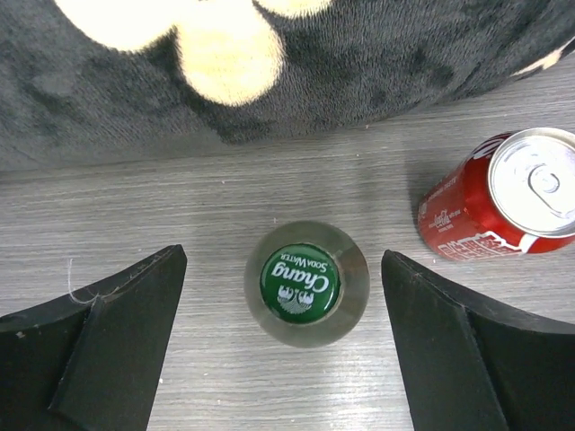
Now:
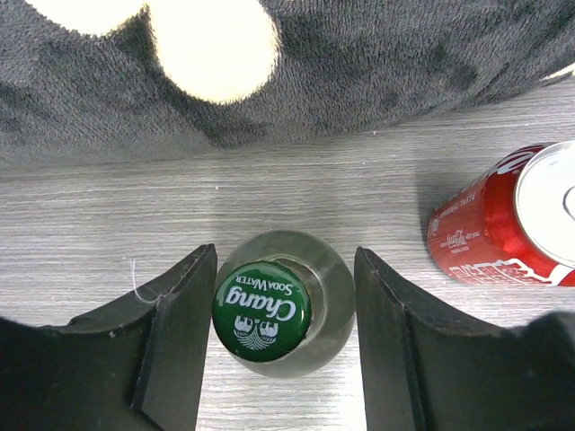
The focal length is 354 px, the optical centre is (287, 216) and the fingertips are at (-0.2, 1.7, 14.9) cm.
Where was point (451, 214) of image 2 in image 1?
[437, 197]
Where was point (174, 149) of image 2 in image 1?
[189, 147]
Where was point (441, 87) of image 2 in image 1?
[423, 85]
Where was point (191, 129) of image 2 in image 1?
[206, 128]
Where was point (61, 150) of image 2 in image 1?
[89, 150]
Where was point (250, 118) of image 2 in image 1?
[257, 117]
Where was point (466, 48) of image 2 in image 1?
[442, 51]
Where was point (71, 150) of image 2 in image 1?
[97, 150]
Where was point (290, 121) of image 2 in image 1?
[292, 118]
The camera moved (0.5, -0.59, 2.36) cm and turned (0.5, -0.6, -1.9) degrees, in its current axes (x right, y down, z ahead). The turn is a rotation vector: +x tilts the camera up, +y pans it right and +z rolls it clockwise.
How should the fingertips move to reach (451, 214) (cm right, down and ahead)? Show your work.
Same point in image 1: (437, 197)
Lens distortion: small
With the camera's turn undone = (437, 197) rotated by (-0.5, 0.6, 1.9) degrees = (442, 205)
Disparity in x = 442 - 451 = -9 px, too small to triangulate
Estimated depth ≈ 20.2 cm
Right of the camera = (x - centre x) · depth / focal length = (451 - 287) · 20.2 / 354 = 9.4 cm
Down from the camera = (y - centre y) · depth / focal length = (214 - 216) · 20.2 / 354 = -0.1 cm
Offset = (right, down, depth) - fingertips = (9.4, -0.1, 20.2) - (-0.2, 1.7, 14.9) = (9.6, -1.8, 5.3) cm
Between the fingers? no
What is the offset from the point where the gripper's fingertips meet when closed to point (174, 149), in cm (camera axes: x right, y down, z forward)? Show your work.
Same point in image 1: (189, 147)
Lens distortion: small
With the camera's turn undone = (189, 147) rotated by (-0.5, 0.6, 1.9) degrees = (195, 147)
Disparity in x = 195 - 174 = 21 px
Pixels from centre = 195 - 287 = -92 px
Depth = (focal length · move right - pixels from centre · move ahead) / disparity = (354 · 0.5 - (-92) · 2.36) / 21 = (177 - (-217.12)) / 21 = 394.12 / 21 = 18.8 cm
Right of the camera = (x - centre x) · depth / focal length = (174 - 287) · 18.8 / 354 = -6.0 cm
Down from the camera = (y - centre y) · depth / focal length = (149 - 216) · 18.8 / 354 = -3.6 cm
Offset = (right, down, depth) - fingertips = (-6.0, -3.6, 18.8) - (-0.2, 1.7, 14.9) = (-5.8, -5.3, 3.9) cm
Between the fingers? no
